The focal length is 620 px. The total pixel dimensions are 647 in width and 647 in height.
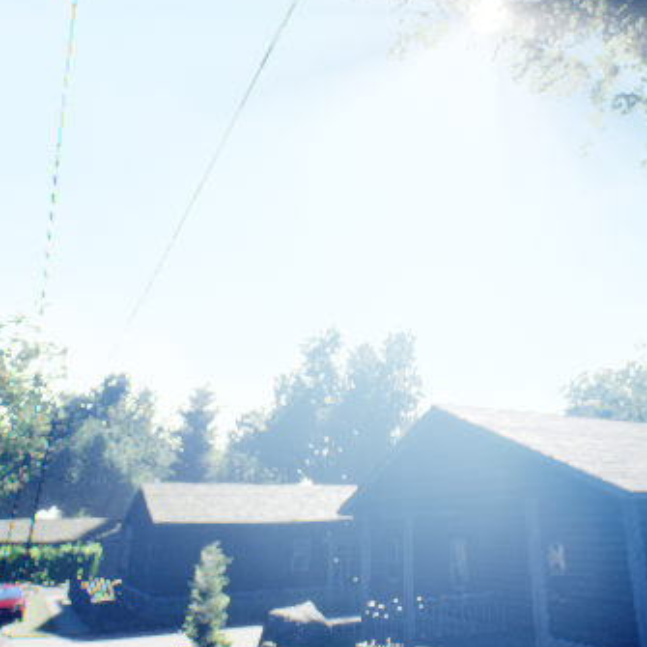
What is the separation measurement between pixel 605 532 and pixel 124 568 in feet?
119

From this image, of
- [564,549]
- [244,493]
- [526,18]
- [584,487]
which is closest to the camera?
[584,487]

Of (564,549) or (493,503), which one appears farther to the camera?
(564,549)

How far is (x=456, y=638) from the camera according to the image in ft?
60.8

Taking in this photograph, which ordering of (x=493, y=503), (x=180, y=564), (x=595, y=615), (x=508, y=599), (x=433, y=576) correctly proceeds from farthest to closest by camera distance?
(x=180, y=564) → (x=433, y=576) → (x=508, y=599) → (x=595, y=615) → (x=493, y=503)

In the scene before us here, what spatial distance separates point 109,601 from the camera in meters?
44.0

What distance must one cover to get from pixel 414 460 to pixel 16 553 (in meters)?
55.0

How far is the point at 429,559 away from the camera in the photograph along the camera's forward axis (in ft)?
79.3

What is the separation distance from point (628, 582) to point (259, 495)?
27.0 metres

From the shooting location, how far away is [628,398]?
6675 cm

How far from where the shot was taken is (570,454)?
37.0 ft

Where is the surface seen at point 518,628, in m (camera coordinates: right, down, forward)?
(6.11, 9.28, 19.12)

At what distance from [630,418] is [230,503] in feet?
175

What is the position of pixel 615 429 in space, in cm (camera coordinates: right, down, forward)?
(760, 274, 1530)

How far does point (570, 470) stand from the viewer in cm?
1057

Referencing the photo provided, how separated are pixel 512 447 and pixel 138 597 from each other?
3184 centimetres

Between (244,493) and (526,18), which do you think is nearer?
(526,18)

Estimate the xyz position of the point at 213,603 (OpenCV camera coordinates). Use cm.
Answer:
(-299, 814, 1979)

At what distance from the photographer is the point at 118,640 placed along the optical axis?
1105 inches

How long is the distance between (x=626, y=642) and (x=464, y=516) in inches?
298

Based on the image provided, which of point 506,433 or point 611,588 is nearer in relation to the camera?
point 506,433

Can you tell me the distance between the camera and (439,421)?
15.6 m

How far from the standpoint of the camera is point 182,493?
38.4 m
